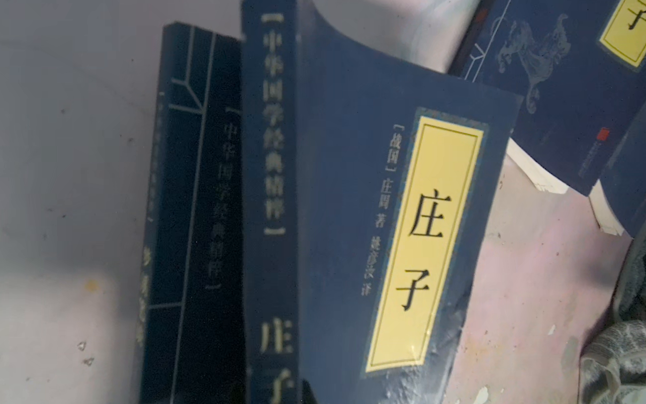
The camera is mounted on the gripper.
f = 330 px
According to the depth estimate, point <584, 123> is 23.0 cm from the camera.
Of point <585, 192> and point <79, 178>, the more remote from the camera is point <585, 192>.
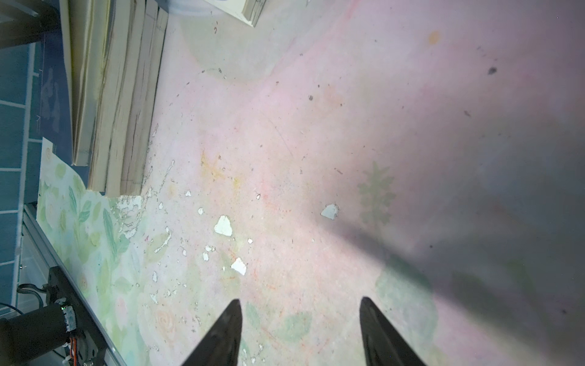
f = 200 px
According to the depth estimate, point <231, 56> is 17.3 cm from the camera.
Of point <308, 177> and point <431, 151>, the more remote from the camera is point <308, 177>.
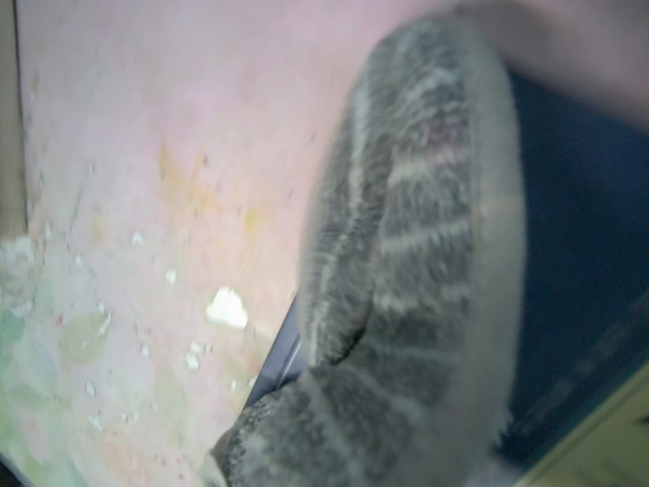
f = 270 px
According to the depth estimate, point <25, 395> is 20.0 cm from the camera.
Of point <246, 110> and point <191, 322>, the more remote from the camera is point <191, 322>.
